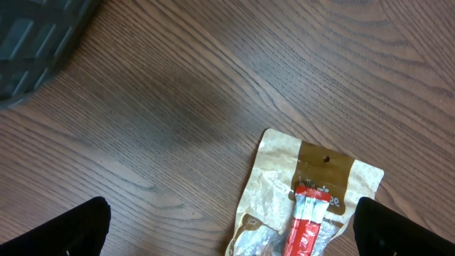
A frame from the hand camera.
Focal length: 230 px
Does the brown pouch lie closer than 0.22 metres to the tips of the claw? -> yes
